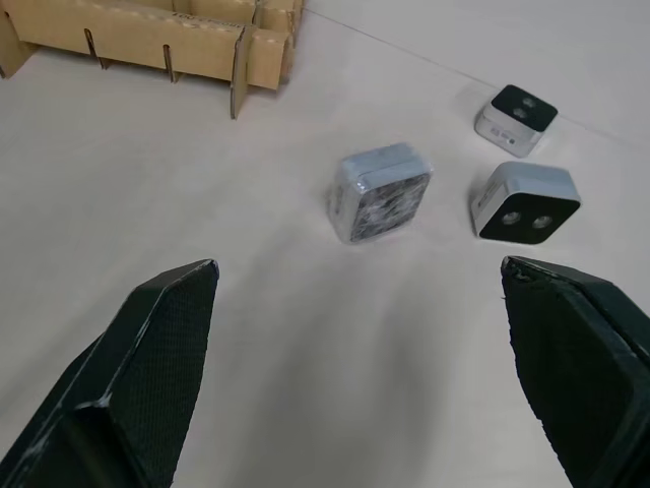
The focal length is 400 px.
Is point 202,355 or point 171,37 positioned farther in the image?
point 171,37

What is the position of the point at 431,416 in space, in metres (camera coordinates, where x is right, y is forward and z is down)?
(0.047, 0.166, 0.073)

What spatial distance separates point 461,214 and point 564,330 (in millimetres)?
185

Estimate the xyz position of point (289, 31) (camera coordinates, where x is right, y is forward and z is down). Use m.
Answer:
(-0.021, 0.285, -0.149)

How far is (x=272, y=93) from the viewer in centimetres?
28.4

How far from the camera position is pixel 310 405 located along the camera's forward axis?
165 millimetres

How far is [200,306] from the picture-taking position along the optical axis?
0.297 feet

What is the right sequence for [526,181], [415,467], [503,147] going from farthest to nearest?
[503,147] → [526,181] → [415,467]

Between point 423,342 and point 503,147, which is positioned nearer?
point 423,342

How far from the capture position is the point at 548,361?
0.076 metres

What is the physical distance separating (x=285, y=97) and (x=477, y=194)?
0.147 meters

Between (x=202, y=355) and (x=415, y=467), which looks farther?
(x=415, y=467)

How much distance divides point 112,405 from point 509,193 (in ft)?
0.682

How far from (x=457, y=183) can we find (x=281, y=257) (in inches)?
5.14

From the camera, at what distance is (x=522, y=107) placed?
0.293 metres

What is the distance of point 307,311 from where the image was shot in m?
0.193

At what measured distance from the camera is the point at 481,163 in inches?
10.97

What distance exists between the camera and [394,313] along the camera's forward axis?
0.199m

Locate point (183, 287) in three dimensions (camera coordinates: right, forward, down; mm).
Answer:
(-27, 80, 9)

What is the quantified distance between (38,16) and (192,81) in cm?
9.1

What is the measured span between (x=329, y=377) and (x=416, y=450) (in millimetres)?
45

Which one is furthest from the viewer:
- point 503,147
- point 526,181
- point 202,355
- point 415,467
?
point 503,147

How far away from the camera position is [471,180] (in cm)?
26.7
